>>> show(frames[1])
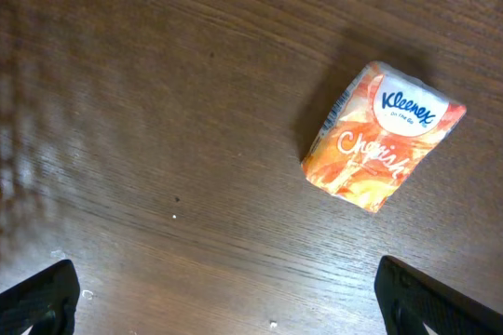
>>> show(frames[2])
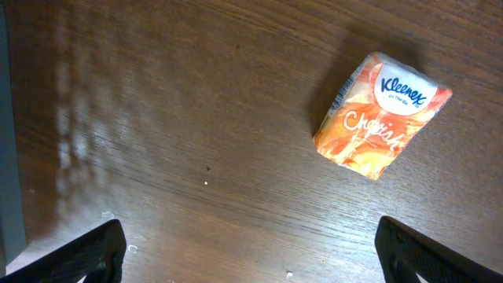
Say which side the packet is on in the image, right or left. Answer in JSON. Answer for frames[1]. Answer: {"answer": "right"}
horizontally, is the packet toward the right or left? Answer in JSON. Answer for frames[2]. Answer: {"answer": "right"}
